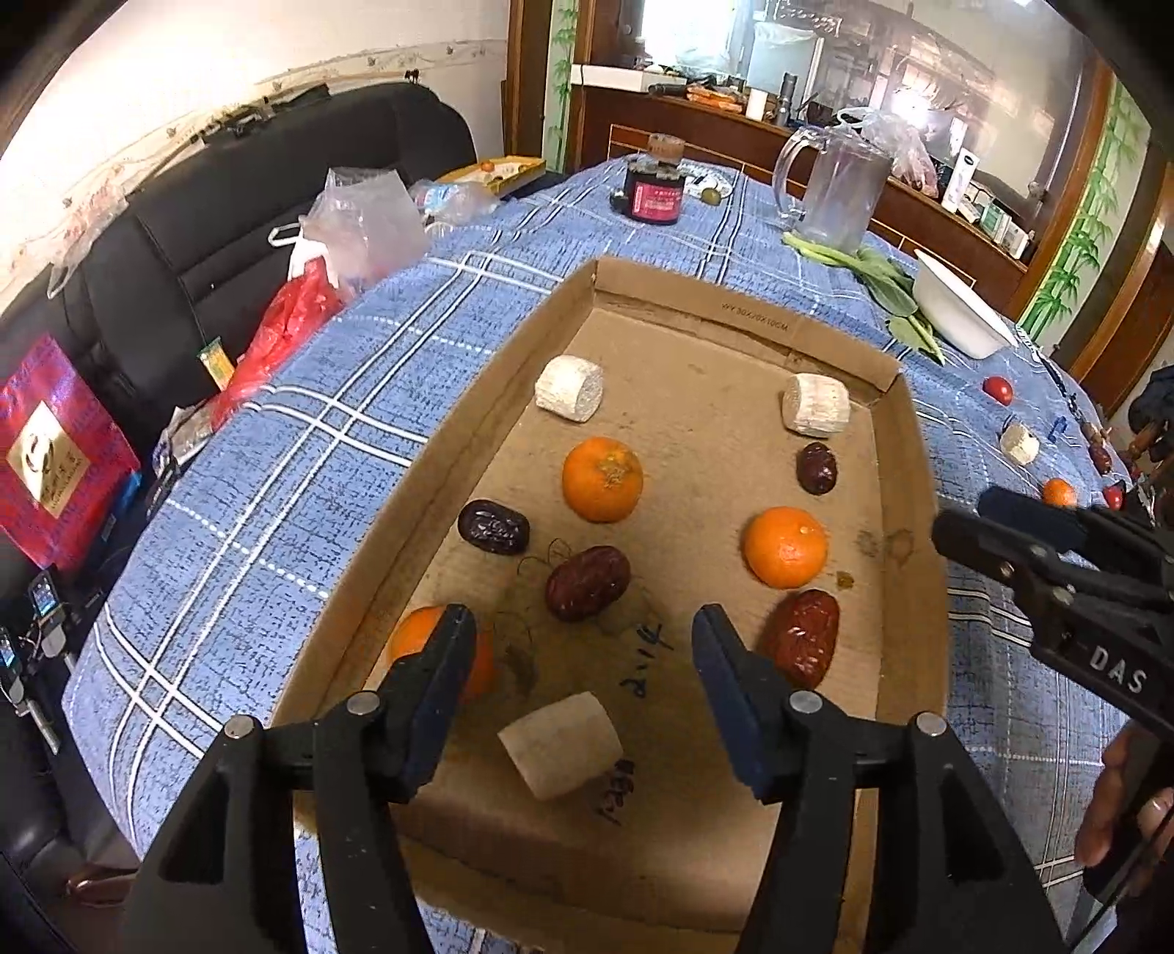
1. How much length does the small dark date seen at (580, 588) have? Answer in a sentence.
In the real world, the longest dimension of the small dark date seen at (580, 588) is about 3.2 centimetres.
2. distance the small dark date seen at (580, 588) and the cardboard tray seen at (662, 869)
Answer in a sentence.
The small dark date seen at (580, 588) and the cardboard tray seen at (662, 869) are 10.4 centimetres apart.
3. check: width of the small dark date seen at (580, 588) < 3.6 centimetres?
yes
